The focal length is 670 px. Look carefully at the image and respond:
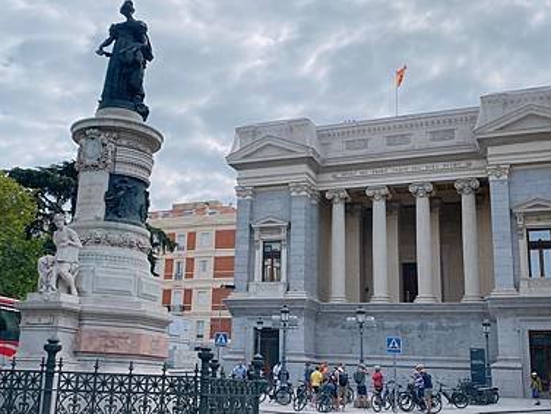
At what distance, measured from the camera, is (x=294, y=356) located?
39663mm

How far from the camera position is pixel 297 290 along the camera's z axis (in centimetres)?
4129

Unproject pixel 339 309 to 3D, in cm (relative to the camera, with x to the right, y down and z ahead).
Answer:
(400, 639, 4205)

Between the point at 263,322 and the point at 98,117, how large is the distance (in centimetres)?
2945

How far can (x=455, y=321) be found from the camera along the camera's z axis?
129 ft

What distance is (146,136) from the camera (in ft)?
44.5

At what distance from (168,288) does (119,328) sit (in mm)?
54449

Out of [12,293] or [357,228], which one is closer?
[12,293]

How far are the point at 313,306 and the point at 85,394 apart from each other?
32.9 metres

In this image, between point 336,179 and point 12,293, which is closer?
point 12,293

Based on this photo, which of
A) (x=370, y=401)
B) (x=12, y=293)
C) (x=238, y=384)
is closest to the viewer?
(x=238, y=384)

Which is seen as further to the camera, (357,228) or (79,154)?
(357,228)

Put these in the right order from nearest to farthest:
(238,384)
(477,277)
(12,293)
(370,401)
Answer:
1. (238,384)
2. (370,401)
3. (12,293)
4. (477,277)

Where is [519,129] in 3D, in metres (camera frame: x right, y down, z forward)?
(13.71, -4.36, 38.54)

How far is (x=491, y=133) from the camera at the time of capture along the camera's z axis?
39088 mm

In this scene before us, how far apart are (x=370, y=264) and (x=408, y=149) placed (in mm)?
8835

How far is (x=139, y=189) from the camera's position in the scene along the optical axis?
44.1ft

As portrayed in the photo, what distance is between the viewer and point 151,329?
40.6 ft

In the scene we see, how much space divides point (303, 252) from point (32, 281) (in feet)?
54.2

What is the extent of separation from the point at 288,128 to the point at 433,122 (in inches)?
364

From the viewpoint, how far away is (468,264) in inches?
1603

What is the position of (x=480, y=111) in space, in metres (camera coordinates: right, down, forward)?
(12.23, -5.69, 40.87)

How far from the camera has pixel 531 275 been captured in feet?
124
